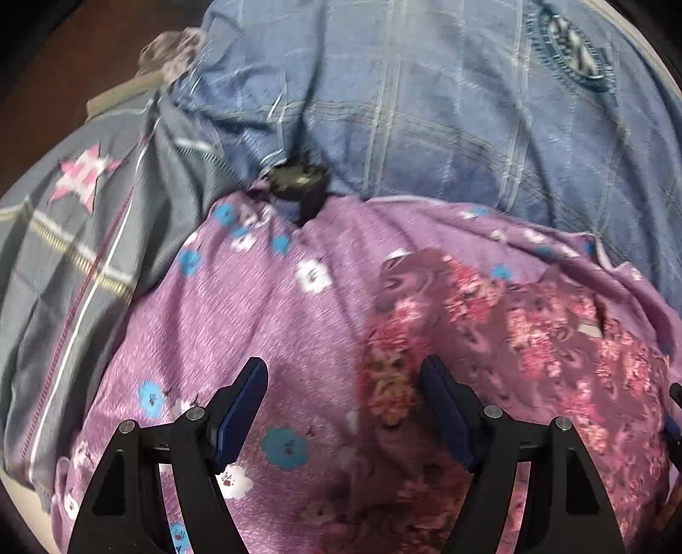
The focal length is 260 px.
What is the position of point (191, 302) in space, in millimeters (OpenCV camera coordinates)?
(-142, 10, 213)

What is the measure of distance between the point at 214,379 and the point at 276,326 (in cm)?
6.6

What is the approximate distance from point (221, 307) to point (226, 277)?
3.1 cm

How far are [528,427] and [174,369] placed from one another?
0.751ft

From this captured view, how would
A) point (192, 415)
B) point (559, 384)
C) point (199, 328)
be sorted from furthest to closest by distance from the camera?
point (199, 328)
point (559, 384)
point (192, 415)

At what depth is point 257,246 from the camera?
0.242m

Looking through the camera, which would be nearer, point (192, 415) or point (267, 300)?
point (192, 415)

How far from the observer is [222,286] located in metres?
0.224

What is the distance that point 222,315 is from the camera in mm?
209

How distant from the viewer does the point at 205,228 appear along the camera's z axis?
9.47 inches

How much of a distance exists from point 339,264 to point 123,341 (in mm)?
222

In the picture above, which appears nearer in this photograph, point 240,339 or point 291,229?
point 240,339

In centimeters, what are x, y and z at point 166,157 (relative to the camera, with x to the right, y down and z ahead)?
(-21.2, -15.8, 22.9)

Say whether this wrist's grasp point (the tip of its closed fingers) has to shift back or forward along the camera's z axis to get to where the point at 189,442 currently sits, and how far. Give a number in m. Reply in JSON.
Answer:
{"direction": "back", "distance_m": 0.071}

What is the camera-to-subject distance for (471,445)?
0.063m

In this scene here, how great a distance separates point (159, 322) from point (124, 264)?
8.1cm

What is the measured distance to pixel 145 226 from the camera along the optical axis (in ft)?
0.735

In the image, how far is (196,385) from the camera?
0.539 feet

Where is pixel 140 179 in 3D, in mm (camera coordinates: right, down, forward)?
(-254, -139, 230)

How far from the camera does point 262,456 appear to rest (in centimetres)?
14.0

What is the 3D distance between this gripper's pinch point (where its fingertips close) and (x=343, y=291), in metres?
0.098

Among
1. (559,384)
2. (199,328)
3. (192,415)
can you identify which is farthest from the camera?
(199,328)

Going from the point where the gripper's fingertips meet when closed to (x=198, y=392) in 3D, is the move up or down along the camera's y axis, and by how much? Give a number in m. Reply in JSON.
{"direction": "down", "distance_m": 0.039}

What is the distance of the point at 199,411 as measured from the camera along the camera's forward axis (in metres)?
0.074

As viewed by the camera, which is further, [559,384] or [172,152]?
[172,152]

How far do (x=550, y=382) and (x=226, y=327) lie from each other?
26.8 cm

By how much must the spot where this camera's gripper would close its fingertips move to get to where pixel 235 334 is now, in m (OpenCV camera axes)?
(-0.088, 0.000, 0.068)
